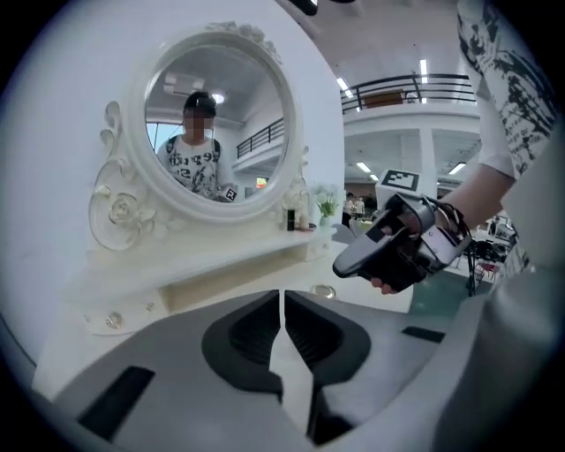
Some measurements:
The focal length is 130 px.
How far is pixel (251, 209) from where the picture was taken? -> Approx. 369 millimetres
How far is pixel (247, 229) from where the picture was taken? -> Approx. 387 millimetres
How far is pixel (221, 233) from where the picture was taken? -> Approx. 333 millimetres
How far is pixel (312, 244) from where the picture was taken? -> Approx. 427 millimetres
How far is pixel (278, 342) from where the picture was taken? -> Approx. 164 millimetres
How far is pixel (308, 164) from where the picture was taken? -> Approx. 531 millimetres
